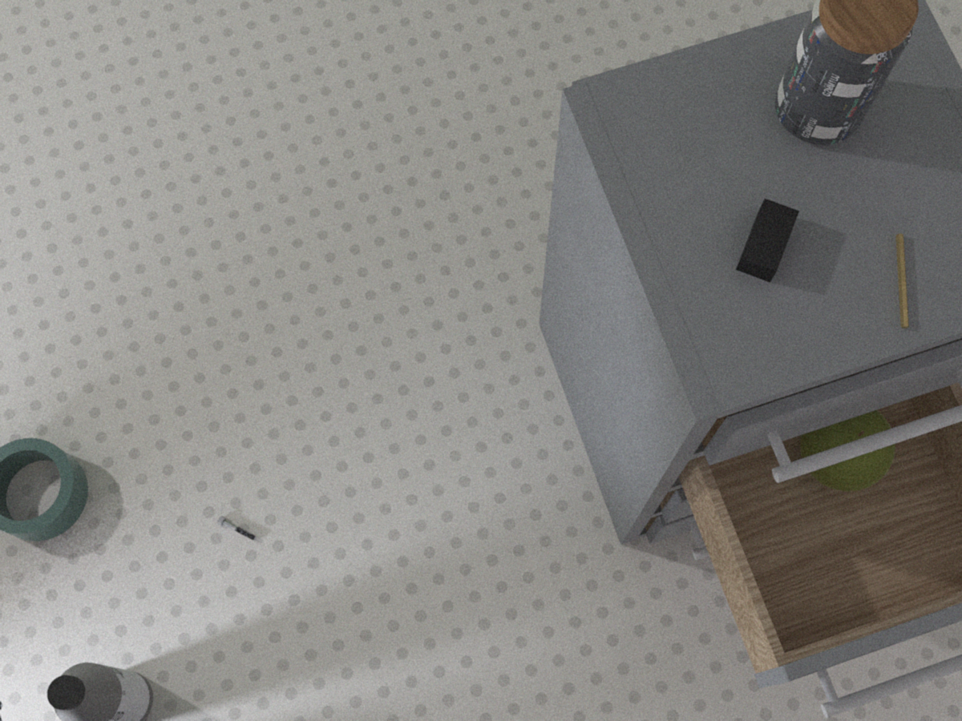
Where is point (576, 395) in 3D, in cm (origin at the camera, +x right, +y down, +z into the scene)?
(10.0, 3.7, 124.4)

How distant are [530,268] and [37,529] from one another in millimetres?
605

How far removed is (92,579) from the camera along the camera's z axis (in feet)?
4.151

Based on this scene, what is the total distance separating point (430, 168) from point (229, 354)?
322 mm

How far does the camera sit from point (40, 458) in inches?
51.09

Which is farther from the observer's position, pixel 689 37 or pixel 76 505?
pixel 689 37

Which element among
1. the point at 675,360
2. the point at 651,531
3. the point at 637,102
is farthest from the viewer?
the point at 651,531

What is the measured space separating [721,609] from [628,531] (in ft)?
0.482

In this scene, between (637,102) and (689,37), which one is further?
(689,37)

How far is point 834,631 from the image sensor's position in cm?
98.1

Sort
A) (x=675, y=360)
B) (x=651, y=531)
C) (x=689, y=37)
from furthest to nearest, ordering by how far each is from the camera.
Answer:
1. (x=689, y=37)
2. (x=651, y=531)
3. (x=675, y=360)

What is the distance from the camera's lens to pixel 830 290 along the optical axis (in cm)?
81.7

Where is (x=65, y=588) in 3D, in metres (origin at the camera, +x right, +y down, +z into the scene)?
(-0.442, 0.243, 1.263)

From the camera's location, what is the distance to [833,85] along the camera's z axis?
0.774 meters

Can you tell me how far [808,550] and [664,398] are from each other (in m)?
0.243

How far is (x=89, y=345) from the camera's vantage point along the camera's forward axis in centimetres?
134.7

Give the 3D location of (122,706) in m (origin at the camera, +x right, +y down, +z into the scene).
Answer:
(-0.341, 0.330, 1.129)

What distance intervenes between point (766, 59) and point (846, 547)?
1.353ft

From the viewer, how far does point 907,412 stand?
1.038 meters

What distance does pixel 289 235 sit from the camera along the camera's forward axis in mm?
1387

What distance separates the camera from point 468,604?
1252 millimetres

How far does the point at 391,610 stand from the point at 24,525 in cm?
39.2

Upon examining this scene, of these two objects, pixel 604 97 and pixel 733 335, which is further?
pixel 604 97
